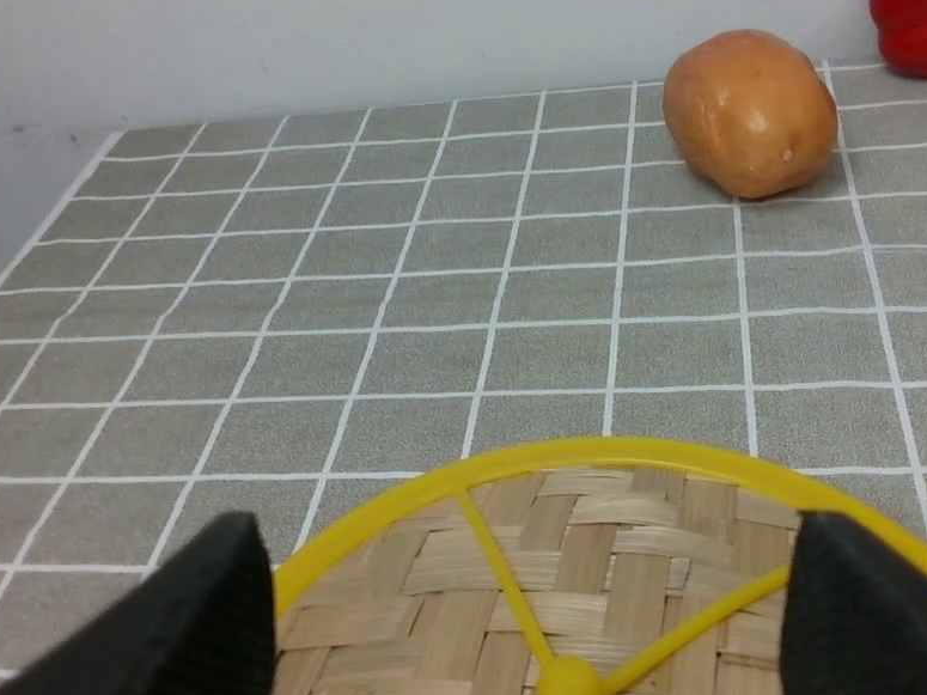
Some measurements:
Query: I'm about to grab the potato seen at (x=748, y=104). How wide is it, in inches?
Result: I'd estimate 2.5 in.
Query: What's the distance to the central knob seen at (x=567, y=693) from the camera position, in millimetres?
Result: Looks like 225 mm.
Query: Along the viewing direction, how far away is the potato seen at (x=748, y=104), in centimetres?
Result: 44.5 cm, roughly.
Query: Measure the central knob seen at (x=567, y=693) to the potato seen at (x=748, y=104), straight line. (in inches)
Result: About 11.4 in.
